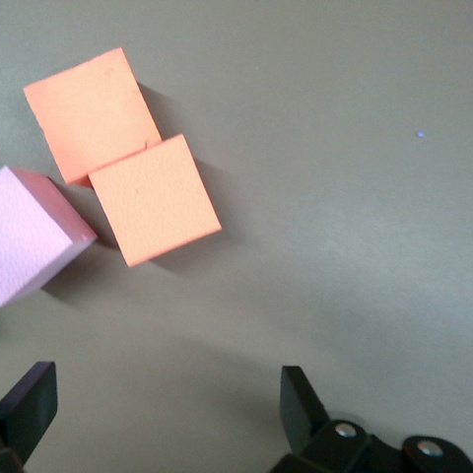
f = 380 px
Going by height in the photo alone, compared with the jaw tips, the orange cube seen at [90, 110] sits higher.
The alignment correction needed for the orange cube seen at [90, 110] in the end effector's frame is 4.9 cm left and 13.2 cm up.
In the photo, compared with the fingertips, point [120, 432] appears lower.
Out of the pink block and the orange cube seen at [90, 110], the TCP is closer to the pink block.
